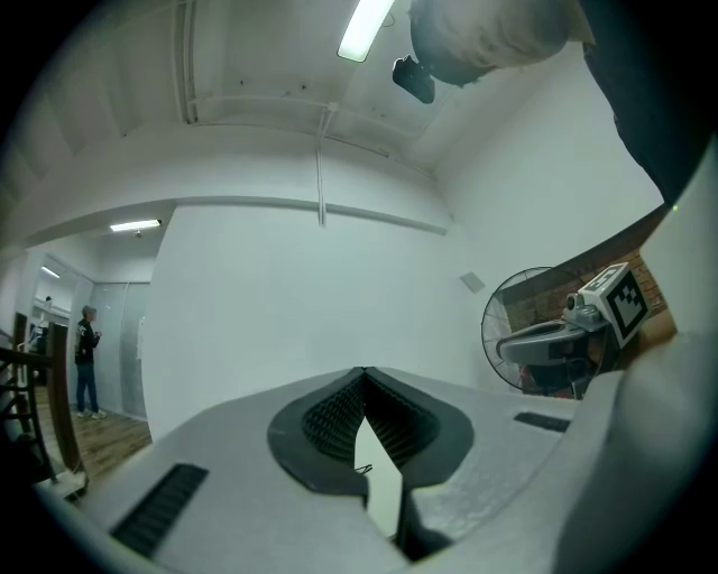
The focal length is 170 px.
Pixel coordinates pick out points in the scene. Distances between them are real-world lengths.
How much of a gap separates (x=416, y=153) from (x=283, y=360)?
2427 mm

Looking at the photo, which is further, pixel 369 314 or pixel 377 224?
pixel 377 224

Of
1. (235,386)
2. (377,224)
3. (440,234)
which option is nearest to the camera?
(235,386)

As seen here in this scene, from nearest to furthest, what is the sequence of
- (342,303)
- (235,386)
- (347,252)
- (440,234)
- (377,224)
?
(235,386)
(342,303)
(347,252)
(377,224)
(440,234)

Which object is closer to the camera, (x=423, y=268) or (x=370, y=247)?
(x=370, y=247)

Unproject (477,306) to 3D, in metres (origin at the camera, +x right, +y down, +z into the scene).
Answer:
(1.079, 0.197, 1.355)

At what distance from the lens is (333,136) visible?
1.432 metres

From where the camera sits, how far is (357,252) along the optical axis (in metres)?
1.095

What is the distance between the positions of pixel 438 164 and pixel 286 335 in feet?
8.136

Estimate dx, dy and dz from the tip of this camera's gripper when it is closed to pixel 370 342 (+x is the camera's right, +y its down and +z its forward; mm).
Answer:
(57, 268, 803)

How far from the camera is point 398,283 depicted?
3.710 feet

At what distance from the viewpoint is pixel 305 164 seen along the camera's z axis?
1.183 metres

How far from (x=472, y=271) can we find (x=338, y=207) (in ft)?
4.121

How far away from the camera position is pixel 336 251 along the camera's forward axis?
103.9 cm

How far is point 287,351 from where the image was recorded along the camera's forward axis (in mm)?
746

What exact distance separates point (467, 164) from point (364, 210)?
1389 mm

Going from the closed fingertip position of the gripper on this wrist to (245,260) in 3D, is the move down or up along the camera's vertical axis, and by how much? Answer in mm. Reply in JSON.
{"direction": "up", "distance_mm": 186}

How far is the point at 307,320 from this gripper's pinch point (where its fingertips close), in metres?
0.784

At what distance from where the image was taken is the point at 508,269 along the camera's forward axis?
1123 millimetres

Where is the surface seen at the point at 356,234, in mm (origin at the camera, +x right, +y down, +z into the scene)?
(-20, -350, 1145)

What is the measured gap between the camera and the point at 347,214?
3.887 ft

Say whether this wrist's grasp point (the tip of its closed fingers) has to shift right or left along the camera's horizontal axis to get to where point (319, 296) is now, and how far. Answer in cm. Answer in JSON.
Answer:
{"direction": "left", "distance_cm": 22.4}

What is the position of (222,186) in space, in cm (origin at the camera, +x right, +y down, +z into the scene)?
(-89.4, -64.8, 83.6)

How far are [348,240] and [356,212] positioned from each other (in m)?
0.263

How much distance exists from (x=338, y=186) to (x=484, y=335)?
1.536 meters

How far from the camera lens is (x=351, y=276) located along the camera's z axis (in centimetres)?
101.8

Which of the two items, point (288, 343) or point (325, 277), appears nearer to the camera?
point (288, 343)
